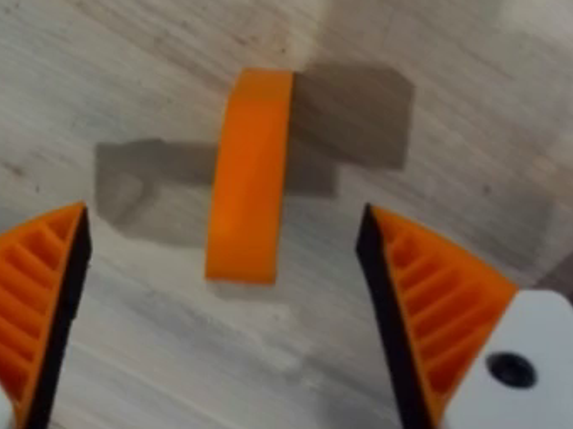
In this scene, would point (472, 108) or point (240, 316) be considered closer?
point (472, 108)

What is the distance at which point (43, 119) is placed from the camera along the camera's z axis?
245 mm

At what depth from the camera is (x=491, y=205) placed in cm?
25.8

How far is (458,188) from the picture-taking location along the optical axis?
0.256 metres

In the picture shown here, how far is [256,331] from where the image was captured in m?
0.287

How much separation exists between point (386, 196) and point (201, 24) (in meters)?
0.100

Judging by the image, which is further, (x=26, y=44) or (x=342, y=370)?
(x=342, y=370)

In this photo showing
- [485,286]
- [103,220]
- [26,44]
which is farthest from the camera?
[103,220]

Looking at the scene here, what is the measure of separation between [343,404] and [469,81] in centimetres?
16.0

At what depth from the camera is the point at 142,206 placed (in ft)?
0.856

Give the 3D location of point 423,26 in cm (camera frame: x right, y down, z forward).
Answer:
(4.9, -6.8, 22.9)

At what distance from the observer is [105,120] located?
0.804 feet

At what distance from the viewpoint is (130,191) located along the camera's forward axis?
0.258m

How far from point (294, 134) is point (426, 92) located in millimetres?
52

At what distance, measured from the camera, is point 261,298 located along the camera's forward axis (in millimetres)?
280

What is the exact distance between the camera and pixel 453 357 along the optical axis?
0.425 ft

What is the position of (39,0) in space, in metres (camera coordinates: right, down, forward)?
(-0.094, -0.082, 0.226)

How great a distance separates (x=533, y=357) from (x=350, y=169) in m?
0.138

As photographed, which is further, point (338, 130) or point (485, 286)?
point (338, 130)

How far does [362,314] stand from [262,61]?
0.121m

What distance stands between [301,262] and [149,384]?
0.102 metres

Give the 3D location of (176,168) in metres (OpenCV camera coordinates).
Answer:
(-0.046, -0.019, 0.253)

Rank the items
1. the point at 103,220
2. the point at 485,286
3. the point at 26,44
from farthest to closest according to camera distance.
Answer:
the point at 103,220 > the point at 26,44 > the point at 485,286
